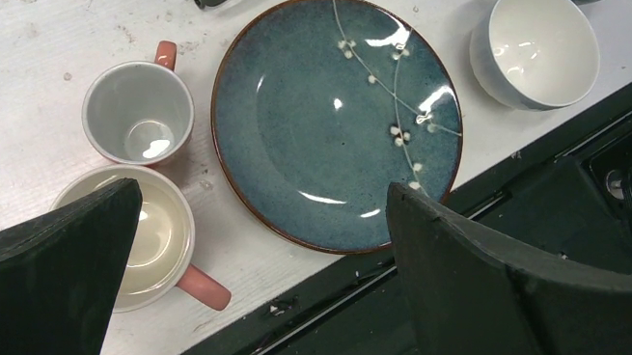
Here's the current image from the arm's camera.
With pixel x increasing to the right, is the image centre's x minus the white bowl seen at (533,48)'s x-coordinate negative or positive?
negative
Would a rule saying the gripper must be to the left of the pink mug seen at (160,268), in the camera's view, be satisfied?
no
